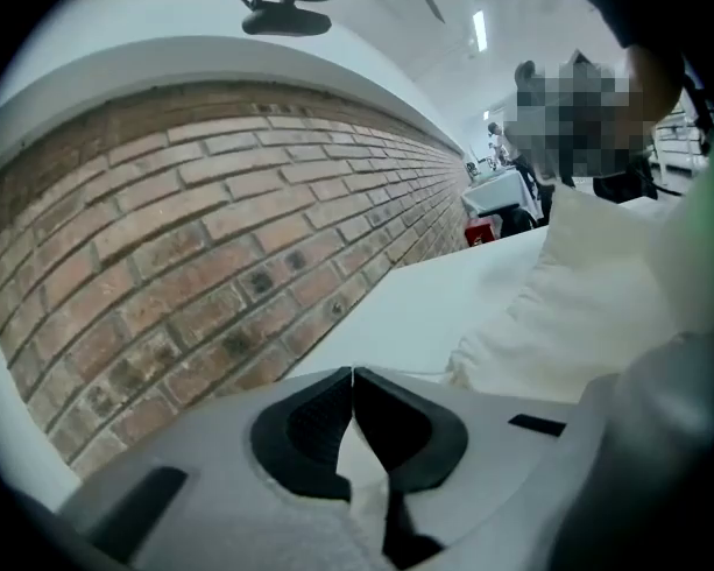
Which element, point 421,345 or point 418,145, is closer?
point 421,345

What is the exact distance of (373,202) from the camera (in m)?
0.513

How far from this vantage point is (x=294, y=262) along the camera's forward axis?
0.315 m

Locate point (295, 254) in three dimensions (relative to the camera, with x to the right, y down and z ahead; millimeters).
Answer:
(-117, -59, 319)

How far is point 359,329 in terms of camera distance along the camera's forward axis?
0.979 feet

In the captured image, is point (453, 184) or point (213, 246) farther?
point (453, 184)

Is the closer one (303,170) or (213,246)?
(213,246)

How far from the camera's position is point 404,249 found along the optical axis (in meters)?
0.571

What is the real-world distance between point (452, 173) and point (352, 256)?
192.1cm

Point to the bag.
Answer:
(594, 300)

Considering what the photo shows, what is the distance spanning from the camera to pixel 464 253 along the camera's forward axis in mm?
336

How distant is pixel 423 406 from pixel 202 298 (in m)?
0.294

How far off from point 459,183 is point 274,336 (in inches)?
89.36

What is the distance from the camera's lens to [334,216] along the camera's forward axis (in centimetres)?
40.1

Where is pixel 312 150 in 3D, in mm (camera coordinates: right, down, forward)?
(-116, -361, 393)

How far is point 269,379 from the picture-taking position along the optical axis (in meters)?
0.249

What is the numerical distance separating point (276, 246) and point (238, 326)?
15.4cm

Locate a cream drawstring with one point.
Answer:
(363, 460)

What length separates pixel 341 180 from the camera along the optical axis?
1.448 ft
